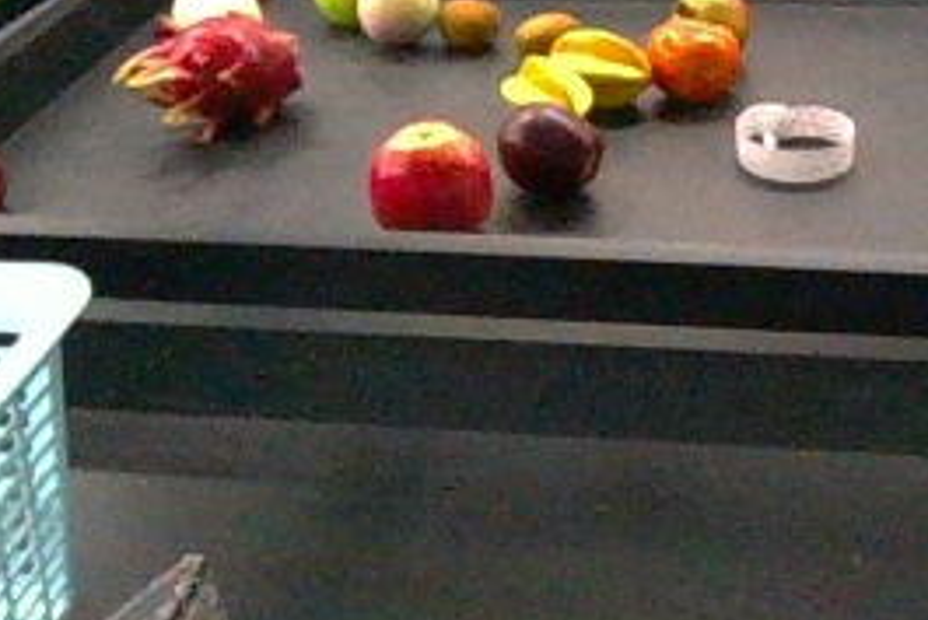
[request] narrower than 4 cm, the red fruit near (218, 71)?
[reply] no
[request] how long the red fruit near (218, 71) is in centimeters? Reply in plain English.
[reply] Based on the photo, the length of the red fruit near (218, 71) is estimated at 12.9 cm.
